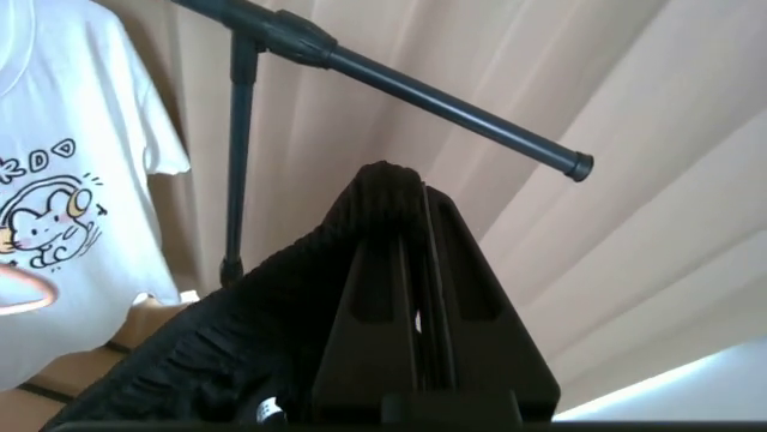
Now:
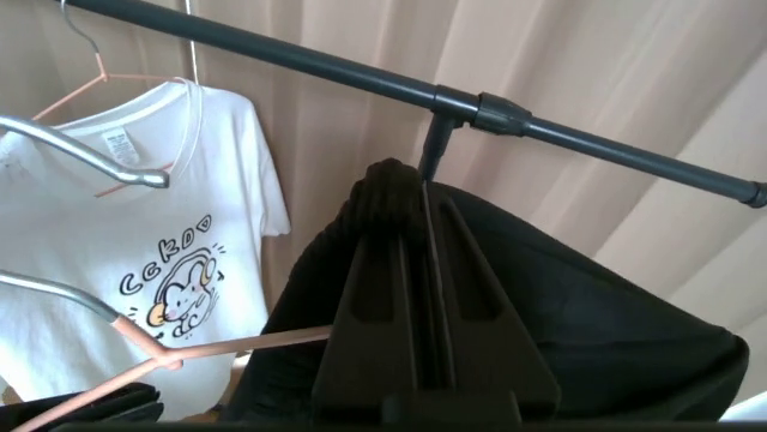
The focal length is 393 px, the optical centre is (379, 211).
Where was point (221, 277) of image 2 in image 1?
[102, 212]
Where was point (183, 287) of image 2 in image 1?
[40, 215]
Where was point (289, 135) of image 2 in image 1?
[171, 61]
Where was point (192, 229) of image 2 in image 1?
[44, 152]
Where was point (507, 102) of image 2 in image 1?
[306, 24]
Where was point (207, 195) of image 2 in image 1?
[62, 115]
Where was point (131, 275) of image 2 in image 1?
out of view
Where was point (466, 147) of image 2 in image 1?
[362, 97]
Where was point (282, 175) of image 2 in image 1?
[170, 108]
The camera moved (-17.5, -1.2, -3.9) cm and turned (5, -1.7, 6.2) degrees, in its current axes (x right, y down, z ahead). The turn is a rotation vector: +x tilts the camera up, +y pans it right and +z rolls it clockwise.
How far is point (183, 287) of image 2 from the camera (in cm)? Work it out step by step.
Same point in image 1: (40, 215)
Lens distortion: small
Without the rotation = (40, 215) rotated by (-5, 1.7, -6.2) degrees = (61, 284)
Parallax in x = 61 − 183 = -122 px
Pixels from centre = 61 − 379 = -318 px
Depth = (focal length × move right − pixels from centre × move ahead) ÷ parallax = (393 × (-17.5) − (-318) × (-3.9)) ÷ (-122) = (-6877.5 − 1240.2) ÷ (-122) = -8117.7 ÷ (-122) = 66.5 cm
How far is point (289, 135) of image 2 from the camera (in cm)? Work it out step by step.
Same point in image 1: (171, 61)
Lens distortion: small
Without the rotation = (171, 61) rotated by (-5, 1.7, -6.2) degrees = (178, 122)
Parallax in x = 178 − 289 = -111 px
Pixels from centre = 178 − 379 = -201 px
Depth = (focal length × move right − pixels from centre × move ahead) ÷ parallax = (393 × (-17.5) − (-201) × (-3.9)) ÷ (-111) = (-6877.5 − 783.9) ÷ (-111) = -7661.4 ÷ (-111) = 69.0 cm
